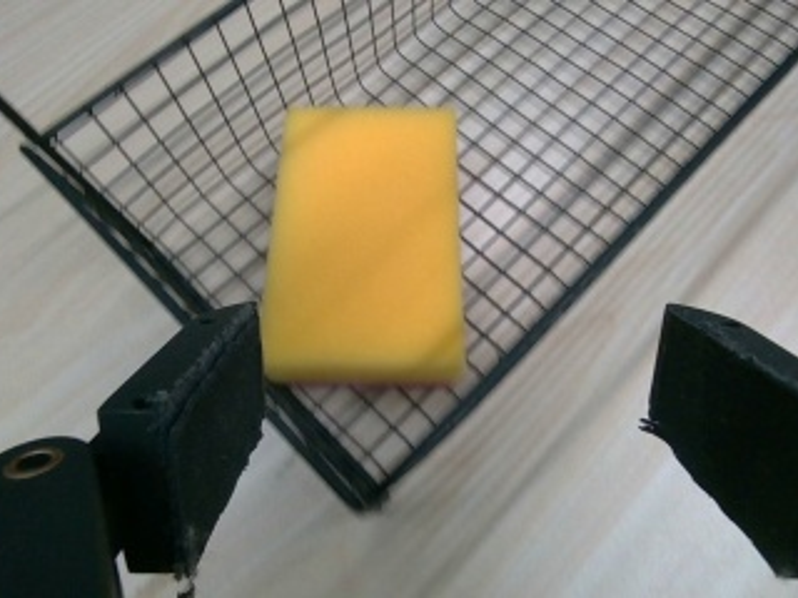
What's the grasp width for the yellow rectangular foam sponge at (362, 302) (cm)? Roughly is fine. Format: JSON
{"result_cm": 7}
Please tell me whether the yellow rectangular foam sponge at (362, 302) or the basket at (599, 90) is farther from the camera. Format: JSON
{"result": "basket"}
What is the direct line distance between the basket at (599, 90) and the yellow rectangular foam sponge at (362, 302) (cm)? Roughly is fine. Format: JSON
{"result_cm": 16}
